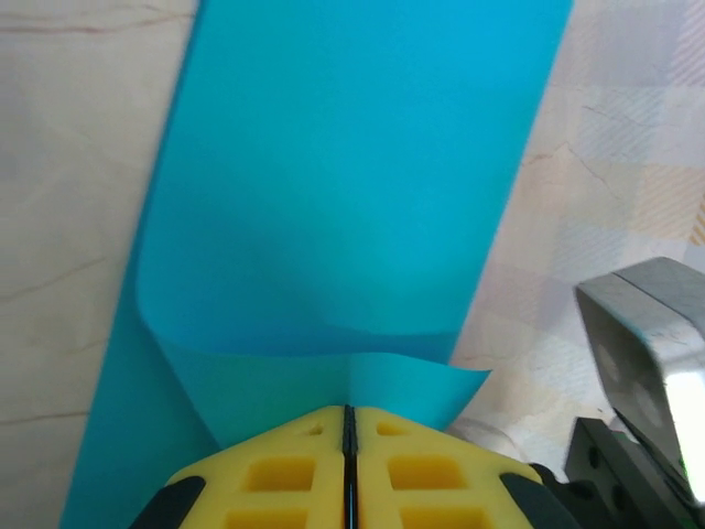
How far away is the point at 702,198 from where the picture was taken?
1.466 ft

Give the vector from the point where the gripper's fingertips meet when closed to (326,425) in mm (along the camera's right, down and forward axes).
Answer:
(-4, -6, -14)

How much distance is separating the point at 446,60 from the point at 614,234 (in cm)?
19.3

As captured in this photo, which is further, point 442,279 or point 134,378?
point 442,279

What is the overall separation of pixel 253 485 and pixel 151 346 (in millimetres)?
27

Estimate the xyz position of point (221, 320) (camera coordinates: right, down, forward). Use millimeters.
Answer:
(-20, 9, 70)

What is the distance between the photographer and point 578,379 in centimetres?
26.7

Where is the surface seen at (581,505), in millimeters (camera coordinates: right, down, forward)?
(66, 67, 119)

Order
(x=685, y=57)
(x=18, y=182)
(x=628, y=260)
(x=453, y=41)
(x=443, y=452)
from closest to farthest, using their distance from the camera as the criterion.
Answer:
(x=18, y=182) → (x=443, y=452) → (x=453, y=41) → (x=685, y=57) → (x=628, y=260)

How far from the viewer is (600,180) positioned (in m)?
0.19

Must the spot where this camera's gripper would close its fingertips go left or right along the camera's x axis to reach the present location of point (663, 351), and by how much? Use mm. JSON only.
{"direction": "right", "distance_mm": 60}

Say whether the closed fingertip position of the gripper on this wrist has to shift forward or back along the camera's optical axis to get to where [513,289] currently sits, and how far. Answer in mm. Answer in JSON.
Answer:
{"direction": "forward", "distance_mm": 64}

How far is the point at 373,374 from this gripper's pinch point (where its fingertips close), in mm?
13

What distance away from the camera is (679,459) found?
0.09 meters

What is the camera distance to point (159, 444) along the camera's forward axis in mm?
69

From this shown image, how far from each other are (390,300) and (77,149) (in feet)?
0.22

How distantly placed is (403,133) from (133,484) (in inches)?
3.08

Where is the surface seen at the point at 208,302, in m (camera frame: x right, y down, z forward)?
(-0.021, 0.006, 0.067)

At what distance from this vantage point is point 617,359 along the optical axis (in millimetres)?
102

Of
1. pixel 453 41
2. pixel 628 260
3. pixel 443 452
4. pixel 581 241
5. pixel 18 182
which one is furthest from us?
pixel 628 260

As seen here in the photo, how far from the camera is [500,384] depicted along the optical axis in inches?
6.78

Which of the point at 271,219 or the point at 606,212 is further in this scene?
the point at 606,212

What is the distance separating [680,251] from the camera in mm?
430

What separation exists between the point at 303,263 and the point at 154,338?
2.7cm

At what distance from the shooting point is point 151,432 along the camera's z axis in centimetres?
6.8

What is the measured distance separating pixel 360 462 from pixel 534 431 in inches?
7.73

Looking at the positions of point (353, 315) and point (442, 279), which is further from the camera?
point (442, 279)
